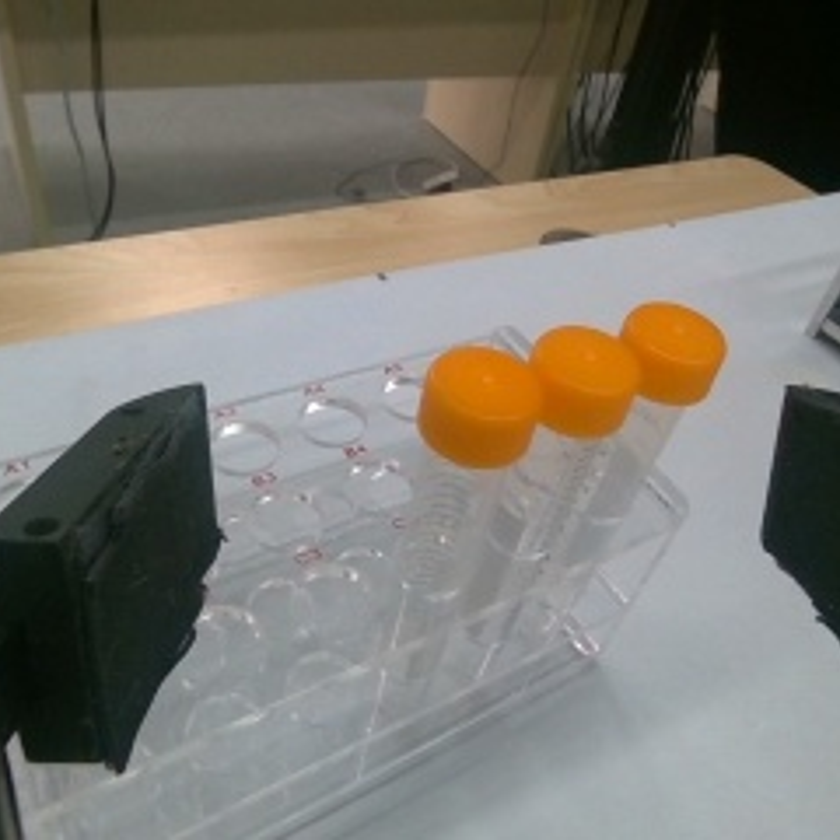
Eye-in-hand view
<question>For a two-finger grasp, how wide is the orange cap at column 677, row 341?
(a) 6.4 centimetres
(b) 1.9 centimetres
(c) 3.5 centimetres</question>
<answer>b</answer>
